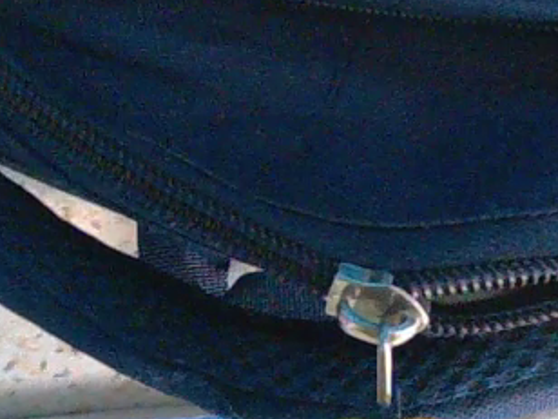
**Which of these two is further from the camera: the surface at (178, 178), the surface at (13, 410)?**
the surface at (13, 410)

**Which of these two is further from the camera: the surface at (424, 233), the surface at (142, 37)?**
the surface at (142, 37)

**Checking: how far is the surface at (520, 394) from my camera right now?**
4.8 inches

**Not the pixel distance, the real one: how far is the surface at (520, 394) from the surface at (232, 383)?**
2.0 inches

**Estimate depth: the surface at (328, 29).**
4.8 inches

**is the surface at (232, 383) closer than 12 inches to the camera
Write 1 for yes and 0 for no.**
1

